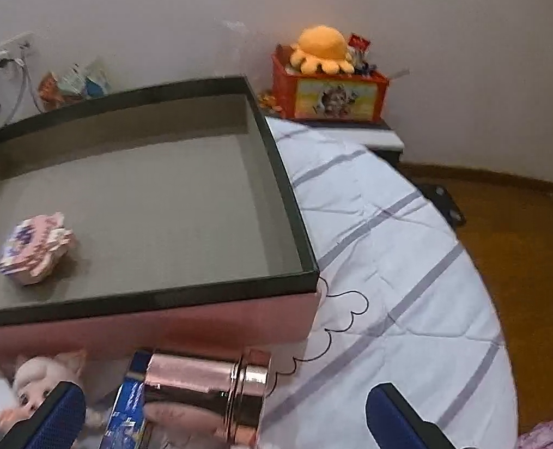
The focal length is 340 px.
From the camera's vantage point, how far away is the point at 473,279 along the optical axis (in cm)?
22.1

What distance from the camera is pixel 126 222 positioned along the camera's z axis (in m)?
0.23

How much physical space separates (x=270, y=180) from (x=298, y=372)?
0.409 ft

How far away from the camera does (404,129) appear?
1.35 metres

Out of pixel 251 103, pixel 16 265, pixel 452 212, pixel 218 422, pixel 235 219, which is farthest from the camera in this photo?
pixel 452 212

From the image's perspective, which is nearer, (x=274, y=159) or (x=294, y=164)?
(x=274, y=159)

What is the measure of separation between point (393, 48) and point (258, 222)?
115.8 centimetres

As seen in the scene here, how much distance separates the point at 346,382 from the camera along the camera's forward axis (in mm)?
163

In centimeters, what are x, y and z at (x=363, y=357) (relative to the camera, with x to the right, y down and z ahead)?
(5.1, 7.1, 17.4)

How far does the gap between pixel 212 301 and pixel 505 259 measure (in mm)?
1533

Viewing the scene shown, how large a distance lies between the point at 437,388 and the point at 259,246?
0.474ft

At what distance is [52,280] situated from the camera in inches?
7.56

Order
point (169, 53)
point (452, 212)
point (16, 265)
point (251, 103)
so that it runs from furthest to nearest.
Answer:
point (452, 212) > point (169, 53) > point (251, 103) > point (16, 265)

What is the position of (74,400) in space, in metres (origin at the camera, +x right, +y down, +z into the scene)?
(-0.063, 0.054, 0.081)

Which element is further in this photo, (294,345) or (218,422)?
(294,345)

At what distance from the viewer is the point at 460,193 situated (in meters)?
1.50

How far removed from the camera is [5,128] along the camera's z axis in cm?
25.5

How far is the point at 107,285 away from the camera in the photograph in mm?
194

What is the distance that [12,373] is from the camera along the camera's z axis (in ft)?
0.44

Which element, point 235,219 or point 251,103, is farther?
point 251,103

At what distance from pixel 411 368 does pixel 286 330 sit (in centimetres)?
7.8

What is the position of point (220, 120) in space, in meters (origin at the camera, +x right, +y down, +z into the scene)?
(-0.051, -0.103, 0.316)

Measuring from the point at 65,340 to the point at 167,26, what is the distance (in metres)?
1.05
